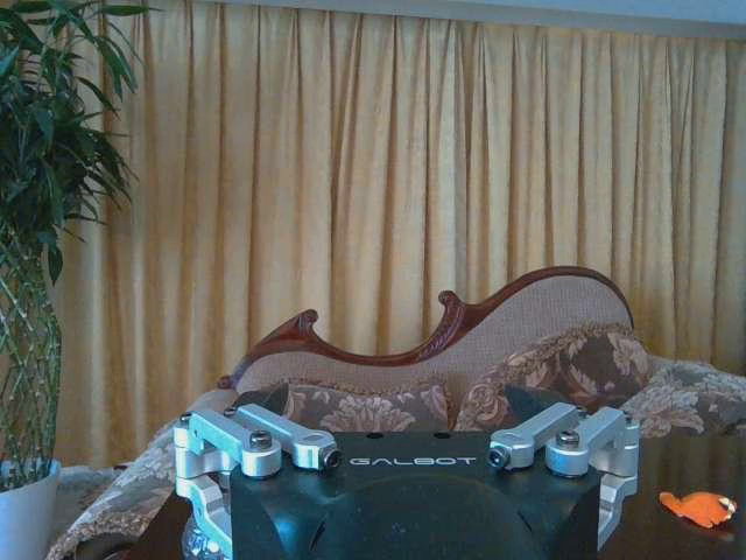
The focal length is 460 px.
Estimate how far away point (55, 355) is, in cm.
164.0
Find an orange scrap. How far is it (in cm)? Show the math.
Position in the image: (697, 506)
Edges: (692, 524), (700, 491)
Apparent span = sqrt((700 - 692)^2 + (524 - 491)^2) = 34 px
Actual span: about 3.6 cm
Depth = focal length * actual span / apparent span = 460 * 3.6 / 34 = 48.7 cm
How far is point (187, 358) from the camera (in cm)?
227.4
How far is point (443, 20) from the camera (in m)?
2.331
